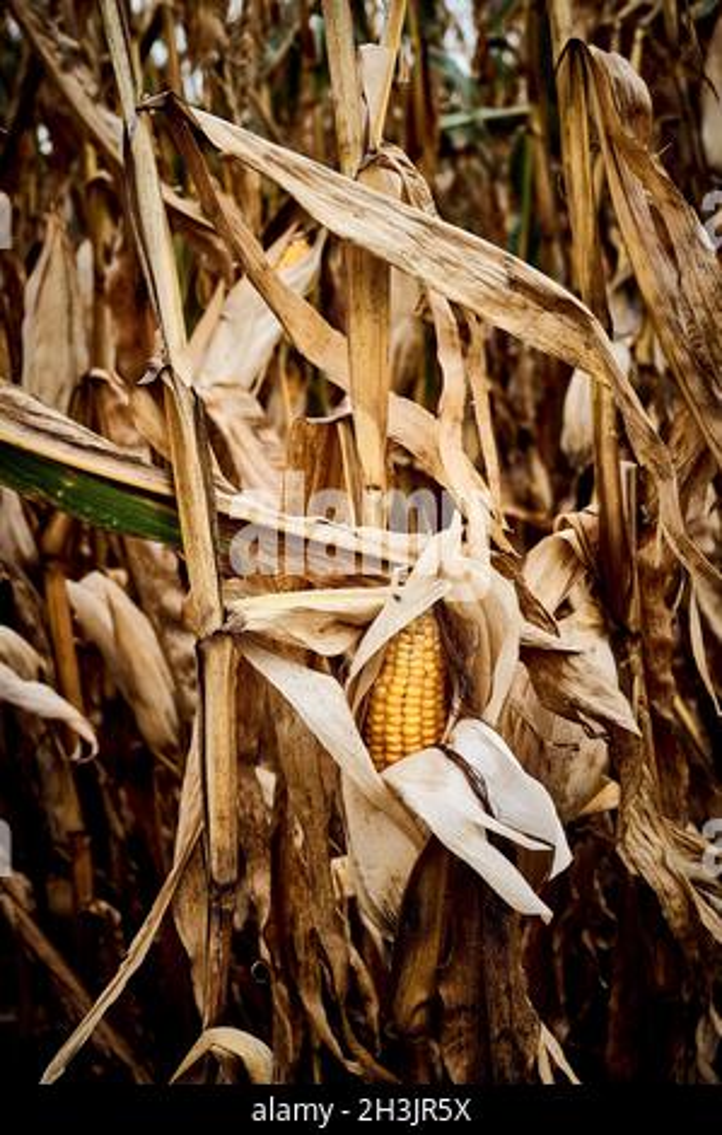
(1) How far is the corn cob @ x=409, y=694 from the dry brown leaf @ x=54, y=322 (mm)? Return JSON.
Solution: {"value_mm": 586}
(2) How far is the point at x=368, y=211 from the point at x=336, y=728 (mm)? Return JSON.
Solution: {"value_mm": 324}
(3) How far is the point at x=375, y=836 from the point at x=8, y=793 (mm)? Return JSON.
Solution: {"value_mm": 667}
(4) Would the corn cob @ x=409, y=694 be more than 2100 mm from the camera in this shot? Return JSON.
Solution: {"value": false}
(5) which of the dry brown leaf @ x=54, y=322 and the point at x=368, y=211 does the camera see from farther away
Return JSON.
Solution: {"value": "dry brown leaf @ x=54, y=322"}
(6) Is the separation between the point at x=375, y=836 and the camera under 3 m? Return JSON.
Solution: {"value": true}
